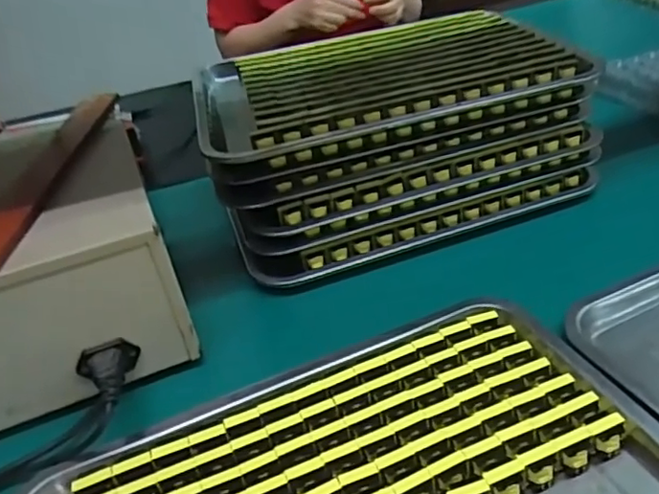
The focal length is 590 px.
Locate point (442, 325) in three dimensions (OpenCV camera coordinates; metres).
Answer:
(0.089, 0.062, 0.461)

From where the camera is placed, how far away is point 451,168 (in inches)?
22.74

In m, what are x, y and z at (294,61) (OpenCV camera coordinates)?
(-0.040, -0.215, 0.690)

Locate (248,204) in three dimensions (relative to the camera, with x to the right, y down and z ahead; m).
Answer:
(-0.076, -0.040, 0.564)

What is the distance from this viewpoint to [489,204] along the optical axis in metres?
0.613

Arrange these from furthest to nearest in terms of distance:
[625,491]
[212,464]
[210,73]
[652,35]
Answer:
[652,35] → [210,73] → [212,464] → [625,491]

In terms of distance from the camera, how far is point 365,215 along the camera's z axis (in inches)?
23.12

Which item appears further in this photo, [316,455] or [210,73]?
[210,73]

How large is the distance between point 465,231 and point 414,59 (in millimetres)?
197

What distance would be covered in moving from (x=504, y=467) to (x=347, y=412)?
11.4 cm

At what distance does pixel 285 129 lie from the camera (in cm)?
53.0

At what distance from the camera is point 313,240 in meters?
0.580

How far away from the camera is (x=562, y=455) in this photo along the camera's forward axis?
13.86 inches

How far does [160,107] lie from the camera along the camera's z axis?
3.424ft

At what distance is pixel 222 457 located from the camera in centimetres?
39.5

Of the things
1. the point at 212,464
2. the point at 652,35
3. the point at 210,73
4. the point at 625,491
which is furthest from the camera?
the point at 652,35

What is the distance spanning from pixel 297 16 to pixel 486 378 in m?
0.914

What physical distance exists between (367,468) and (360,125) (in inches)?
11.86

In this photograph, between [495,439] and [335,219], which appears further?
[335,219]

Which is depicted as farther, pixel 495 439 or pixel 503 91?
pixel 503 91

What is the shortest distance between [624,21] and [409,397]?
1097mm

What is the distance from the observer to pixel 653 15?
111.1 centimetres

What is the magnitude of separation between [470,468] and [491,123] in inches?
13.46
